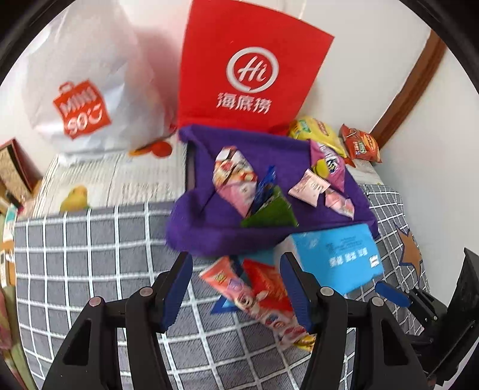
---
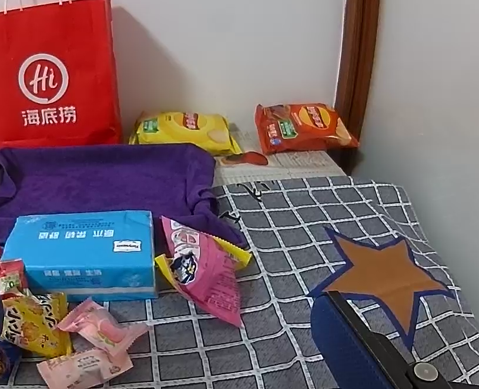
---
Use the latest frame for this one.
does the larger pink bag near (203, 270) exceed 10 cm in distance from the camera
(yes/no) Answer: Yes.
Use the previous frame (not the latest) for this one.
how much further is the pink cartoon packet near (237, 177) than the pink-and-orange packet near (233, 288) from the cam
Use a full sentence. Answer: The front-to-back separation from the pink-and-orange packet near (233, 288) back to the pink cartoon packet near (237, 177) is 4.9 cm.
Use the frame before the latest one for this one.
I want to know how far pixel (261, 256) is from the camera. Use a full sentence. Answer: Judging by eye, pixel (261, 256) is 23.1 cm from the camera.
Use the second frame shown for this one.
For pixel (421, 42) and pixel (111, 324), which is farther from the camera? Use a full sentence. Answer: In terms of distance to the camera, between pixel (421, 42) and pixel (111, 324) the larger belongs to pixel (421, 42).
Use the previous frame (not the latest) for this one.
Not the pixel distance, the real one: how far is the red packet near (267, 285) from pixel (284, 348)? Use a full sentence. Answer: The straight-line distance between the red packet near (267, 285) and pixel (284, 348) is 9.8 cm.
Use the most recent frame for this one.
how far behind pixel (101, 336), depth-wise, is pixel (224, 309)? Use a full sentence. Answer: The distance from the camera to pixel (224, 309) minus the distance to pixel (101, 336) comes out to 6.0 cm.
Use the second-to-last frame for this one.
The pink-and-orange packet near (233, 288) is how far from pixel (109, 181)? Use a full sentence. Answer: The direct distance between pixel (109, 181) and the pink-and-orange packet near (233, 288) works out to 24.2 cm.
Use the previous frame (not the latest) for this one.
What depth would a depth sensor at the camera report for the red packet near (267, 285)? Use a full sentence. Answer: The camera is separated from the red packet near (267, 285) by 17.2 cm.
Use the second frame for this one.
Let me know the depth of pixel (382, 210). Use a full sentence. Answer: The camera's distance to pixel (382, 210) comes out to 54.2 cm.
